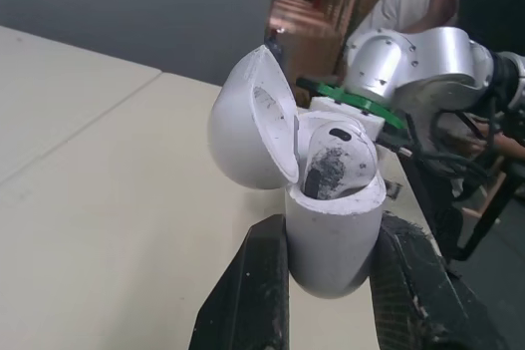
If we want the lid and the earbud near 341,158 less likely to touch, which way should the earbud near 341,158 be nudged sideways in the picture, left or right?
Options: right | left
right
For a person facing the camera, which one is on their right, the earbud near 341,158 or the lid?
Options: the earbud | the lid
the lid
